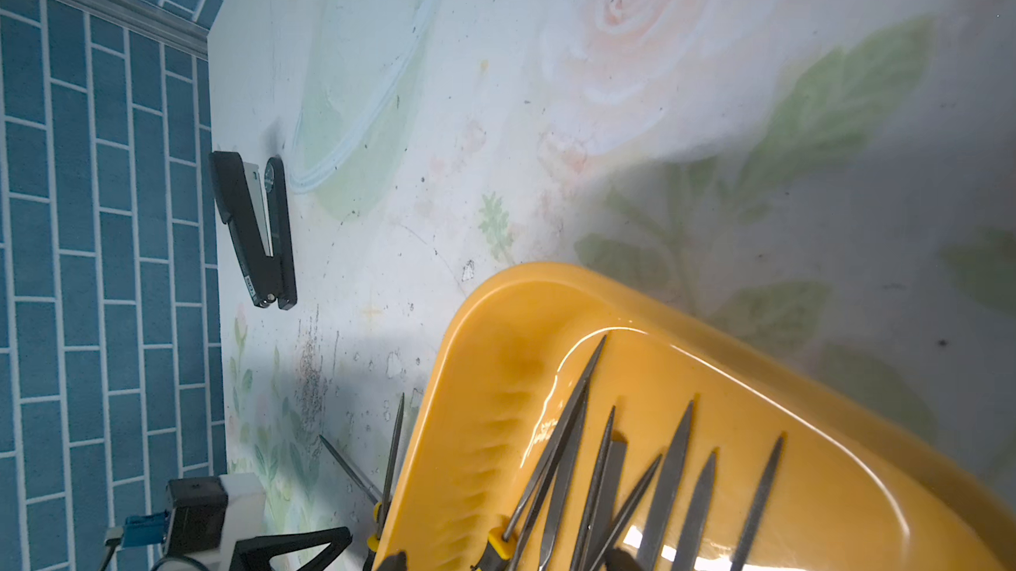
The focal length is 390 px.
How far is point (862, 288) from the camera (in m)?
0.12
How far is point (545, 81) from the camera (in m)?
0.20
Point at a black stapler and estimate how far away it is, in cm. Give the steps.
Position in the image: (243, 192)
Edges: (246, 163), (262, 306)
Size in the image = sqrt((262 - 246)^2 + (306 - 163)^2) = 144 px
Actual size ≈ 14.1 cm
Distance = focal length * actual size / size in the image = 390 * 14.1 / 144 = 38.2 cm
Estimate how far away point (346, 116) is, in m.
0.33
